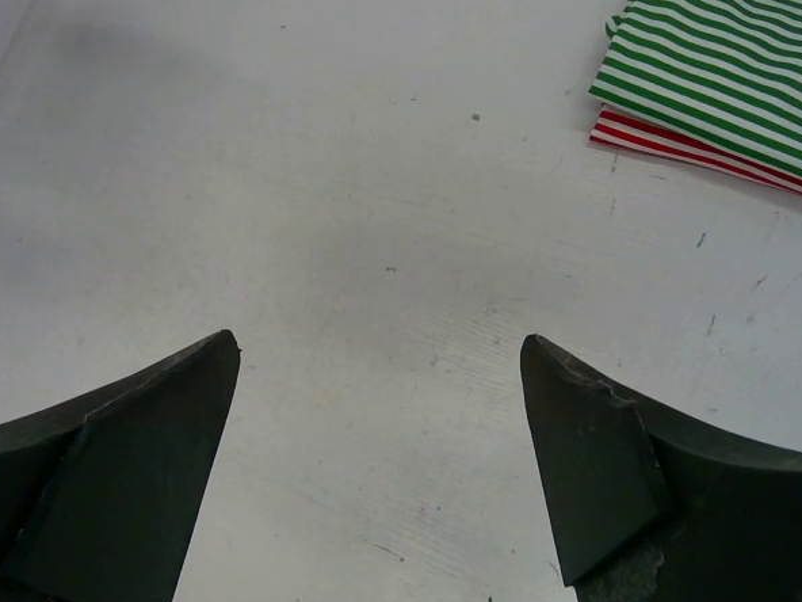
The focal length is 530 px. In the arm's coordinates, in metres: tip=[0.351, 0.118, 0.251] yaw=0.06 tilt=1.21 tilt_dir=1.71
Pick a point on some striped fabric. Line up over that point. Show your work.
Striped fabric: pixel (720, 57)
Where the gripper would land: (459, 416)
Gap right in the picture ≈ 0.179 m
Gap up in the picture ≈ 0.217 m
Picture right, in the arm's axes = (cos(yaw), sin(yaw)) = (cos(0.06), sin(0.06)) = (0.998, 0.060)
Picture up, in the arm's axes = (-sin(yaw), cos(yaw)) = (-0.060, 0.998)
Move = gap right * picture right + gap up * picture up = 0.179 * (0.998, 0.060) + 0.217 * (-0.060, 0.998) = (0.166, 0.227) m
Goal = tip + move = (0.351, 0.118) + (0.166, 0.227) = (0.517, 0.345) m
Length of the move = sqrt(0.166^2 + 0.227^2) = 0.281 m
Lined up to begin with (within 0.02 m)? 0.281 >= 0.02, so no
